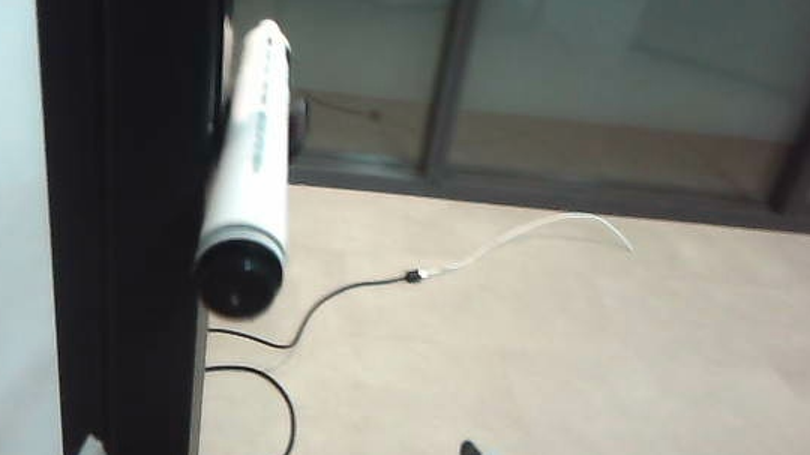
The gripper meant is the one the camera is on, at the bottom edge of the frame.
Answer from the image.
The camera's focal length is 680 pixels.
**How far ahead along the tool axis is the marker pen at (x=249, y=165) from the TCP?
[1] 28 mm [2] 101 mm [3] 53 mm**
[3] 53 mm

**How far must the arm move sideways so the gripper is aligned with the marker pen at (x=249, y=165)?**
11 mm left

